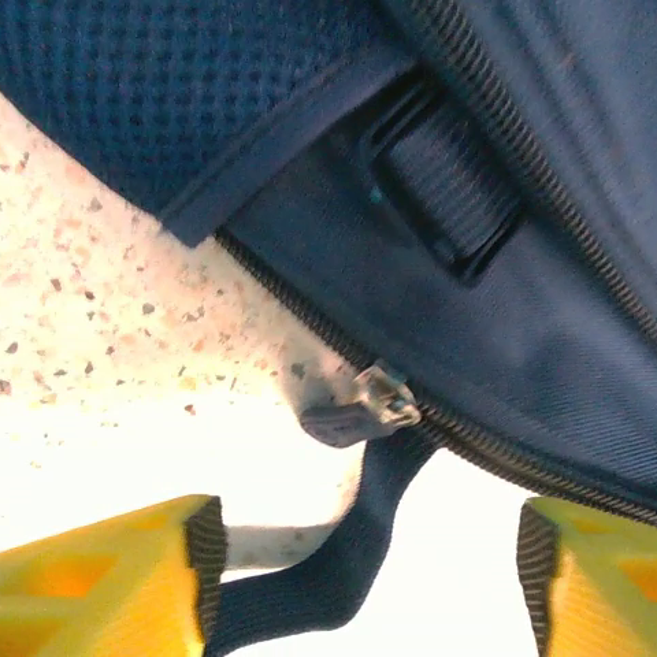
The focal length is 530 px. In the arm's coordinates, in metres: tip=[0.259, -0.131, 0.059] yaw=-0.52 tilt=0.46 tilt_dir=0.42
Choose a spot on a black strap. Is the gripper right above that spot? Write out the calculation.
Black strap: pixel (333, 568)
Spot straight below the gripper: (319, 446)
Error right in the picture ≈ 0.002 m
Error up in the picture ≈ -0.031 m
Picture right, in the arm's axes = (cos(yaw), sin(yaw)) = (cos(-0.52), sin(-0.52)) = (0.868, -0.497)
Picture up, in the arm's axes = (-sin(yaw), cos(yaw)) = (0.497, 0.868)
Move = error right × picture right + error up × picture up = 0.002 × (0.868, -0.497) + (-0.031) × (0.497, 0.868) = (-0.014, -0.028) m
Target = tip + move = (0.259, -0.131) + (-0.014, -0.028) = (0.245, -0.159) m
Length of the move = √((-0.014)² + (-0.028)²) = 0.031 m
Lined up (within 0.02 m)? 0.031 ≥ 0.02, so no
